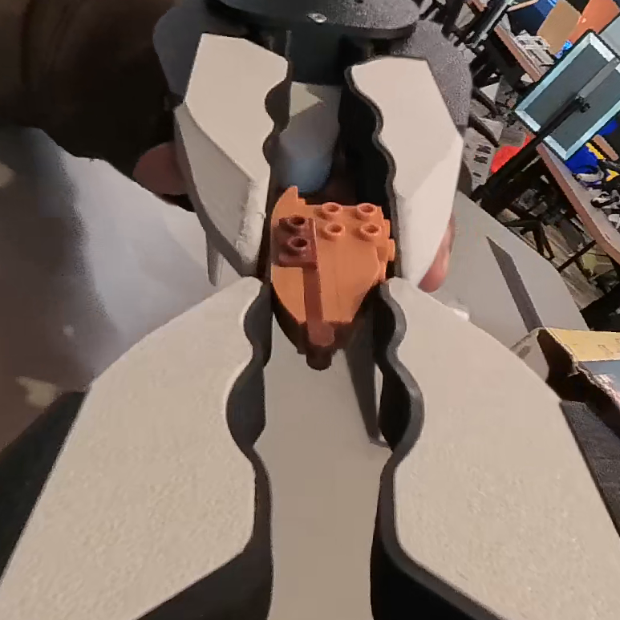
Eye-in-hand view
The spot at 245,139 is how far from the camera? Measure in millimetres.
160
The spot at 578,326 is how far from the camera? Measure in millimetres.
858
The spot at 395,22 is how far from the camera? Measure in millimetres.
212
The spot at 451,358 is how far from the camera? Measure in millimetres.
103
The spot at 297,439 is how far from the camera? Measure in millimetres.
331
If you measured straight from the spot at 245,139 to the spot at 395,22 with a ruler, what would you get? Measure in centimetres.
9
